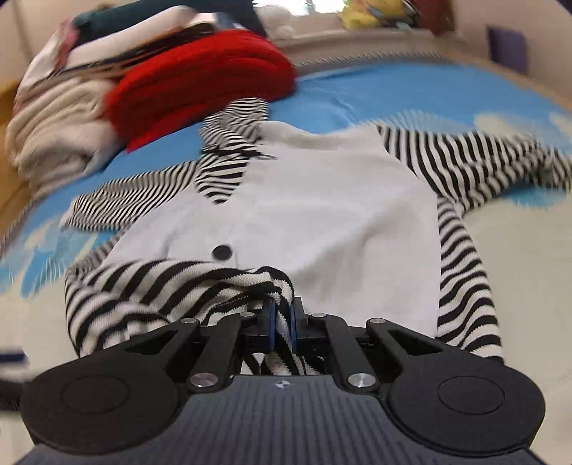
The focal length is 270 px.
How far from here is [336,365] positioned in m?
0.064

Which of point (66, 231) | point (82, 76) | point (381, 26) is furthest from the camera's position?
point (381, 26)

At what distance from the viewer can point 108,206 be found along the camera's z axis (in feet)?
1.516

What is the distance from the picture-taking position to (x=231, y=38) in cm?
58.6

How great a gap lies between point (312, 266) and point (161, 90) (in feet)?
2.357

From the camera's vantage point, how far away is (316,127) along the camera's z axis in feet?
1.521

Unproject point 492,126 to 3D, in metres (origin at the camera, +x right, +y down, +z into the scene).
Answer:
(0.379, -0.208, 0.344)

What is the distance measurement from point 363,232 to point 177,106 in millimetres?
719

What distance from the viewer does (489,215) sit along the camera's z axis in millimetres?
214

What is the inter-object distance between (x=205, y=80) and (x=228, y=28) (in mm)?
250

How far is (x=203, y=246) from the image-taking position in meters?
0.272

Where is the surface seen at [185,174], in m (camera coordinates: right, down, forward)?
(-0.178, -0.121, 0.451)

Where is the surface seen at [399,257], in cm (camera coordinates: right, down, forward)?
(9.6, 1.3, 20.8)

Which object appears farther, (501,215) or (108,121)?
(108,121)

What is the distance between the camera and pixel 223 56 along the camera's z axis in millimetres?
587

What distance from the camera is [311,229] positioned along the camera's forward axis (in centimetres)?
24.9

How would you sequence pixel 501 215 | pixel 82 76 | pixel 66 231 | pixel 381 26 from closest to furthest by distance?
pixel 501 215, pixel 66 231, pixel 82 76, pixel 381 26

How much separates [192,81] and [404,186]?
0.661 m

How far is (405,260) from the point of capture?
20.5 cm

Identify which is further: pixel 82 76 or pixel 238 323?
pixel 82 76

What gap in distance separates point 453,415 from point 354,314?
14.9cm

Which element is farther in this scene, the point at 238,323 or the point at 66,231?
the point at 66,231

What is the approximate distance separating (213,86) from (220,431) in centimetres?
80.5
